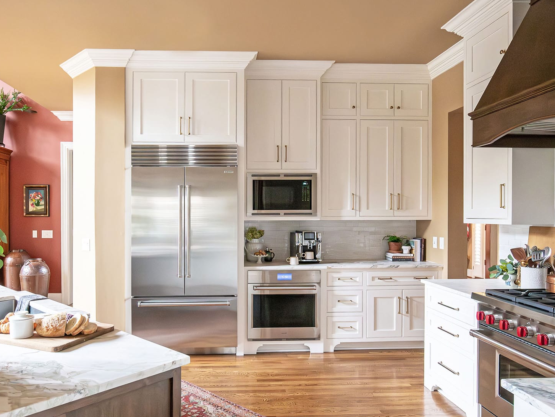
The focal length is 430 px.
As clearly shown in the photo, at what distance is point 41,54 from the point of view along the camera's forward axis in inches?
147

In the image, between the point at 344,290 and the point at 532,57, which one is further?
the point at 344,290

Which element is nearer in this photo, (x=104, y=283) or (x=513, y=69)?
(x=513, y=69)

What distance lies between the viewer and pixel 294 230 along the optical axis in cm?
453

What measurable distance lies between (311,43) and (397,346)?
114 inches

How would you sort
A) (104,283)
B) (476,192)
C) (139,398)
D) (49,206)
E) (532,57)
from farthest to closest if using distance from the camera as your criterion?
(49,206) → (104,283) → (476,192) → (532,57) → (139,398)

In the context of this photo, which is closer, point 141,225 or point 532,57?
point 532,57

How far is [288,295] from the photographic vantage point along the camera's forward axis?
157 inches

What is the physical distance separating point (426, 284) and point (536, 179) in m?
0.99

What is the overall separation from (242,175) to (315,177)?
2.36 ft

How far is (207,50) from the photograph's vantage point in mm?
3795

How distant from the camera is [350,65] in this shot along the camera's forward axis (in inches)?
167

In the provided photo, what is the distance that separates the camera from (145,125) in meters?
3.85

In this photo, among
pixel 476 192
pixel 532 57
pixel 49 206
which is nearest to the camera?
pixel 532 57

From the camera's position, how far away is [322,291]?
13.3 feet

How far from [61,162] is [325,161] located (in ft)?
12.3

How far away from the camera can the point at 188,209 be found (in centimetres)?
381

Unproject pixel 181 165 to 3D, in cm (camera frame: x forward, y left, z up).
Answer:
(383, 87, 39)

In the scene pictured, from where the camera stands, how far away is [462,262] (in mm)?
4093

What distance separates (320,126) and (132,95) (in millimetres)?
1779

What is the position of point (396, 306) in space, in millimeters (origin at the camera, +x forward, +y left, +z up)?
(4150, -1127, -933)

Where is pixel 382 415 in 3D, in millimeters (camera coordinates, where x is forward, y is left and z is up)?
(2767, -668, -1328)

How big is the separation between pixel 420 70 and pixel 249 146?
1852 mm
